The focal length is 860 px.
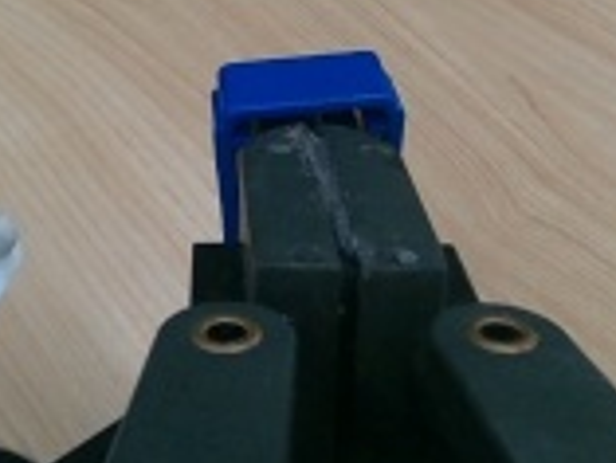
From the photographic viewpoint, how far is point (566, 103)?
31.6 centimetres

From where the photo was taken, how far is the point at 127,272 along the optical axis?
25.9 centimetres

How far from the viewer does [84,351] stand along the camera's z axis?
0.240 meters

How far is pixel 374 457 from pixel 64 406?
0.538 ft

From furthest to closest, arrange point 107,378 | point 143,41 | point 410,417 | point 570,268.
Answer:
point 143,41 > point 570,268 > point 107,378 > point 410,417

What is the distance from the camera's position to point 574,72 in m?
0.328

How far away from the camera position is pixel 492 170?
29.3cm

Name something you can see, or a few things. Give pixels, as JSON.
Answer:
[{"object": "raised cover", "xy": [304, 88]}]

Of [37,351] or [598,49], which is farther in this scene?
[598,49]

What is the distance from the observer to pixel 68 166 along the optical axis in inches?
11.32

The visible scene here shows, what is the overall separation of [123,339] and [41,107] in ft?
0.359

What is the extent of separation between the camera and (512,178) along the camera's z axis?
290 millimetres

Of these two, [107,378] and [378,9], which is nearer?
[107,378]

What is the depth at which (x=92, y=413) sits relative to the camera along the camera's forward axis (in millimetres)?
228

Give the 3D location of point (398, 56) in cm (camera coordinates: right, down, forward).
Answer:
(3.5, -6.9, 33.2)

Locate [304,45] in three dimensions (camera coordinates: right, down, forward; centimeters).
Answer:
(-0.2, -7.4, 33.6)

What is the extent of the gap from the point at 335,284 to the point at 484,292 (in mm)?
186
